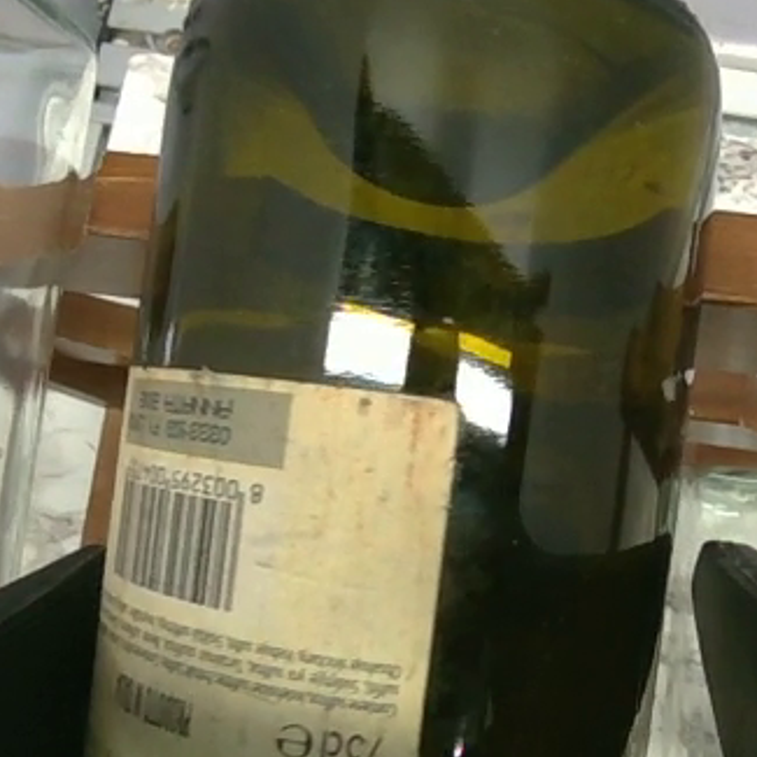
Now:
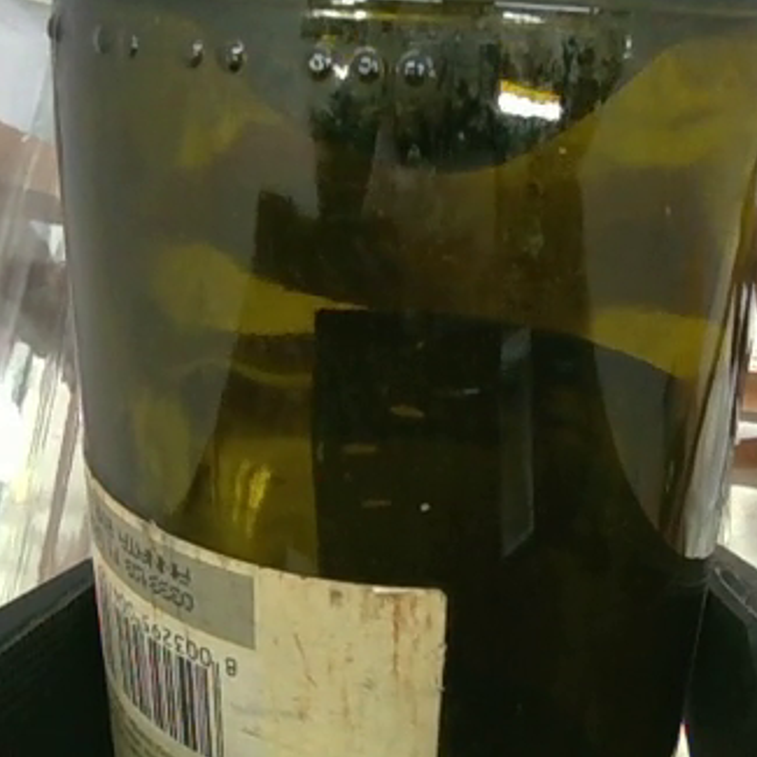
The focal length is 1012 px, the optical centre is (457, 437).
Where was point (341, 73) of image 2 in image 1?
moved
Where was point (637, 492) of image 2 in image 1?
moved
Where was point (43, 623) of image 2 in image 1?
on the gripper
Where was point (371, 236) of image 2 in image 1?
moved
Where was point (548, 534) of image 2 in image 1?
moved
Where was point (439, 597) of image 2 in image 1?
moved
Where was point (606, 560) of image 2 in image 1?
moved
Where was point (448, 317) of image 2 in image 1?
moved
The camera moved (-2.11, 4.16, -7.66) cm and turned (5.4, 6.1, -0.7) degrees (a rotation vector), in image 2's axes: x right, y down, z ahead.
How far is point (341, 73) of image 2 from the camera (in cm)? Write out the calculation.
In image 1: it moved, so can't triangulate
Estimated depth ≈ 7.2 cm
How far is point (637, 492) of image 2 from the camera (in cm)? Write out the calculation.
In image 1: it moved, so can't triangulate
Estimated depth ≈ 9.3 cm
